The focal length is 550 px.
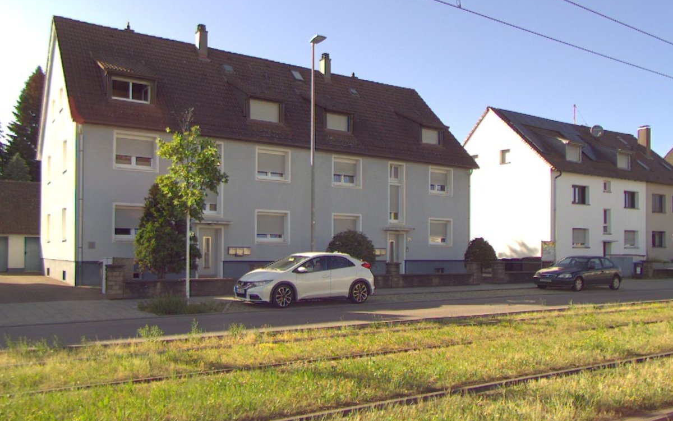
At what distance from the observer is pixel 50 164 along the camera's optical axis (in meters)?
24.7

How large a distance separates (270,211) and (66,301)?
42.5ft

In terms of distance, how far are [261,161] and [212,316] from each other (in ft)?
48.4

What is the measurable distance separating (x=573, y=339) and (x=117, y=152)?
2279cm

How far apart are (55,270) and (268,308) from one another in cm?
1463

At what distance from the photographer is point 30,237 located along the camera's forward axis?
30.6 meters

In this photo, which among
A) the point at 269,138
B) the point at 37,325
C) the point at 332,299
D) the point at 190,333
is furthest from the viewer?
the point at 269,138

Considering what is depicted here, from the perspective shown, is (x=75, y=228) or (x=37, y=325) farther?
(x=75, y=228)

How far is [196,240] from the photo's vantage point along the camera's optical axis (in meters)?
23.6

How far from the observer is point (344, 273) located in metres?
16.0

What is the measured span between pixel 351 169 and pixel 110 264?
623 inches

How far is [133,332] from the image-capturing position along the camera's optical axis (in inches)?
370

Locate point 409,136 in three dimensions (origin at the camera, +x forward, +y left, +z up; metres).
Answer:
(32.25, -4.04, 4.00)

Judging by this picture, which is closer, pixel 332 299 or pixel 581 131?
pixel 332 299

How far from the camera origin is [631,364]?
6.83 metres

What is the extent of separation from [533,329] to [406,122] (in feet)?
81.1

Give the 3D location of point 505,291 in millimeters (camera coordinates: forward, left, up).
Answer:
(20031, -5828, -2726)

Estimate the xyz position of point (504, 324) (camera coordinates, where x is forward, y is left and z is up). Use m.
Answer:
(10.43, -3.04, -2.00)

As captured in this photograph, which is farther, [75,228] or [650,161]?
[650,161]

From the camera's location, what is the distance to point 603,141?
44.6 m

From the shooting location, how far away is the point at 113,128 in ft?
70.3

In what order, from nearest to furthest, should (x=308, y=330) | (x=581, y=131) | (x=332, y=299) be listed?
(x=308, y=330) < (x=332, y=299) < (x=581, y=131)

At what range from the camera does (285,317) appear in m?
11.6
